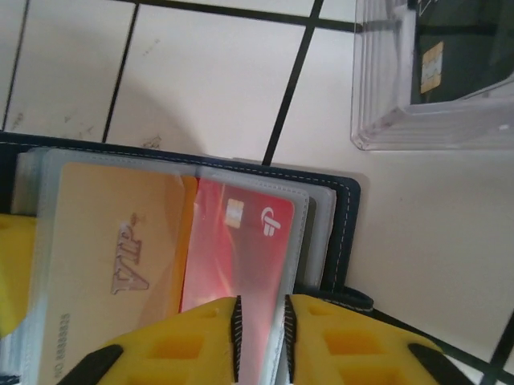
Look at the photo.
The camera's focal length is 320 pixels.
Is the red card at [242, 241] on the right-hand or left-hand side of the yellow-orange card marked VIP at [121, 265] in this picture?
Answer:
right
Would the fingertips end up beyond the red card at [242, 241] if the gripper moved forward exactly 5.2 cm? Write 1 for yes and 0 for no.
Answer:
1
